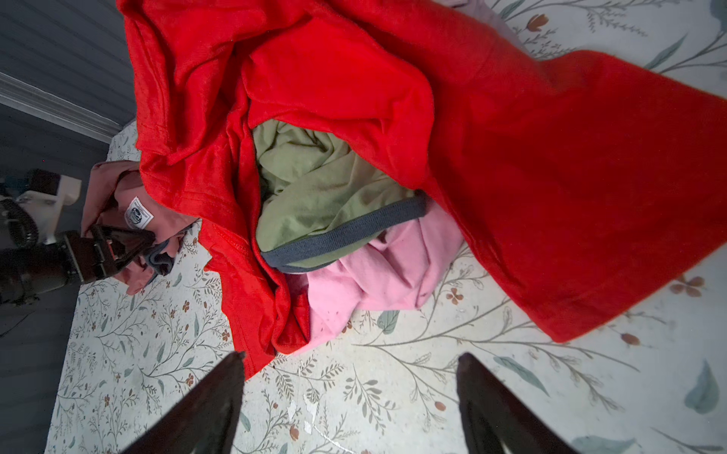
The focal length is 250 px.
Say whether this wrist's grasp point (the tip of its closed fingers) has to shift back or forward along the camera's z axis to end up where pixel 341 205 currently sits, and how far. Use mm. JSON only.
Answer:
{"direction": "forward", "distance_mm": 113}

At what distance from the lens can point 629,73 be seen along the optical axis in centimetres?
17.5

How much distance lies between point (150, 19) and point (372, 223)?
194 millimetres

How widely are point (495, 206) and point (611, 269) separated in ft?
0.25

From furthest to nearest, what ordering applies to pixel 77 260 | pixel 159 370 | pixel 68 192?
1. pixel 159 370
2. pixel 68 192
3. pixel 77 260

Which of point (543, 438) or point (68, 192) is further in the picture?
point (68, 192)

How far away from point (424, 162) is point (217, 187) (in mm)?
167

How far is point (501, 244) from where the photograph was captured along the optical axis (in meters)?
0.19

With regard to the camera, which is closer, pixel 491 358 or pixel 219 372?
pixel 219 372

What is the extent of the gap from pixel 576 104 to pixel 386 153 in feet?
0.46

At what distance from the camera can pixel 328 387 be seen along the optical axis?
9.73 inches

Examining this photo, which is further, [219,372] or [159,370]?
[159,370]

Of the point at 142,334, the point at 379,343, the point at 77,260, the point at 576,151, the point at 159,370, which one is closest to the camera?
the point at 576,151

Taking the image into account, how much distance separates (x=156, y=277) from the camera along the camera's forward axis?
0.45 metres

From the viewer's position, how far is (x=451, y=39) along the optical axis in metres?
0.15

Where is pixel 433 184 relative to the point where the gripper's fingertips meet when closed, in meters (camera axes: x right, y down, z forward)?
(0.061, -0.075, 0.090)

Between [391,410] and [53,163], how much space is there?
0.92m

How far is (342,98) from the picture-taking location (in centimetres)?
18.2

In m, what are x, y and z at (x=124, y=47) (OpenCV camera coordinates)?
(-0.460, -0.331, 0.517)

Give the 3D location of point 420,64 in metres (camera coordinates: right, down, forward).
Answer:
(0.045, -0.094, 0.164)

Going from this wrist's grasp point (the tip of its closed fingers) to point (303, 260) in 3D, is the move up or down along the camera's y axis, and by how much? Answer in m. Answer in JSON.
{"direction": "up", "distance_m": 0.020}

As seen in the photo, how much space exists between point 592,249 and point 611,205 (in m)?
0.03

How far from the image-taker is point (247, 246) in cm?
22.5

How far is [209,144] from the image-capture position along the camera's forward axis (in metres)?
0.24

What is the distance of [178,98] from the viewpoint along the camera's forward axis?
0.20 m

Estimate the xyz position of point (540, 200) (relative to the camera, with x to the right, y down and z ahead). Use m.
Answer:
(0.139, -0.014, 0.186)

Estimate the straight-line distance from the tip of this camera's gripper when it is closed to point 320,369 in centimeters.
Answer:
18.6
